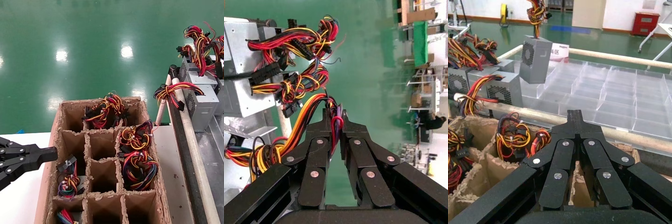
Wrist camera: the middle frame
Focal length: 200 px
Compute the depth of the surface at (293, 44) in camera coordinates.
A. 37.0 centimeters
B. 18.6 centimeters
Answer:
A. 37.0 centimeters
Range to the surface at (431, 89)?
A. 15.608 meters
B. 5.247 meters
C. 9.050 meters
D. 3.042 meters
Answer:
B. 5.247 meters
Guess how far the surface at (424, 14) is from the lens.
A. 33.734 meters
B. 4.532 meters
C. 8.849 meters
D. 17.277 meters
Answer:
B. 4.532 meters
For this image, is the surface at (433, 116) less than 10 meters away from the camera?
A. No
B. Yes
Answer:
B. Yes
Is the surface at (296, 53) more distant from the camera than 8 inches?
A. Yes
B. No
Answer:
A. Yes
